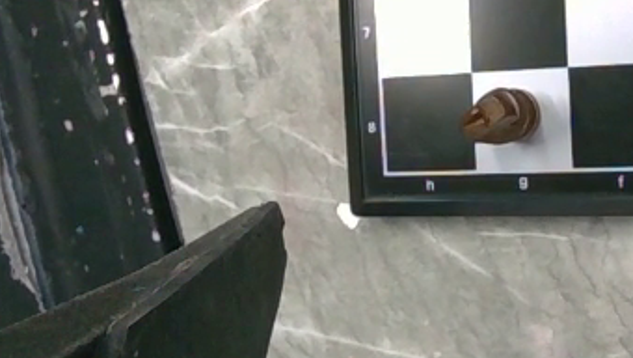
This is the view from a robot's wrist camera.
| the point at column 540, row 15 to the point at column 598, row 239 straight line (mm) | 77 |
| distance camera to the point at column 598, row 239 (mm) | 257 |
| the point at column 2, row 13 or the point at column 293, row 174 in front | point at column 293, row 174 |
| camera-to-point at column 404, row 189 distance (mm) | 271 |
